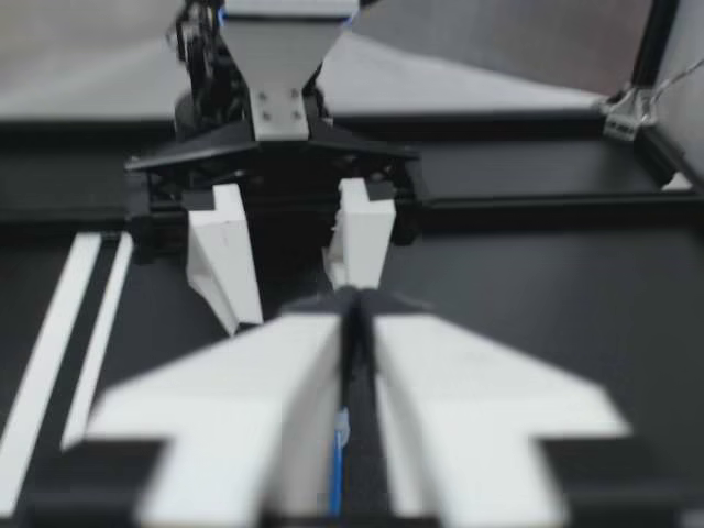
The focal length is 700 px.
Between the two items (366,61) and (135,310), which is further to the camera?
(366,61)

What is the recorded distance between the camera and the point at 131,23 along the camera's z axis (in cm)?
89.2

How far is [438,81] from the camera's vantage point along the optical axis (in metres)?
0.839

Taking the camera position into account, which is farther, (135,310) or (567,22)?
(567,22)

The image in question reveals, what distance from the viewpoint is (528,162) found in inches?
27.28

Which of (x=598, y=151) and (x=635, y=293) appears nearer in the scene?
(x=635, y=293)

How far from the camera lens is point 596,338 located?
1.662 ft

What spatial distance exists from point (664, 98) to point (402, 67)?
0.307 metres

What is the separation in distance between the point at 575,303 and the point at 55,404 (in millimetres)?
377

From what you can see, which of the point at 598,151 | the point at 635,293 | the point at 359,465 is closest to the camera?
the point at 359,465

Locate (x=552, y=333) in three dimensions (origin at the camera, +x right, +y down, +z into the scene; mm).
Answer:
(148, 43, 508)

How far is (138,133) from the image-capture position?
69.8cm

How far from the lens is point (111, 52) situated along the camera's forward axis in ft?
2.816

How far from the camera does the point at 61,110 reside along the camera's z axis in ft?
2.444

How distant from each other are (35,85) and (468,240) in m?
0.527

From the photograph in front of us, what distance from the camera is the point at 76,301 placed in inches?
20.60

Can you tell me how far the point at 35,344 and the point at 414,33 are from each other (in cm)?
69.2

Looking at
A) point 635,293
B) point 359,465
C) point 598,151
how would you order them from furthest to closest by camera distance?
point 598,151 → point 635,293 → point 359,465

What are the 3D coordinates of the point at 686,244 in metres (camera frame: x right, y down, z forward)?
(0.288, -0.025, 0.595)

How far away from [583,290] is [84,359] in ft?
1.223

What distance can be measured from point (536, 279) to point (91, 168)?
417 millimetres

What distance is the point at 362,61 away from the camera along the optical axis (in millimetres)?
878

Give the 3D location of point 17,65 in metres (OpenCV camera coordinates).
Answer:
(-0.391, -0.246, 0.824)
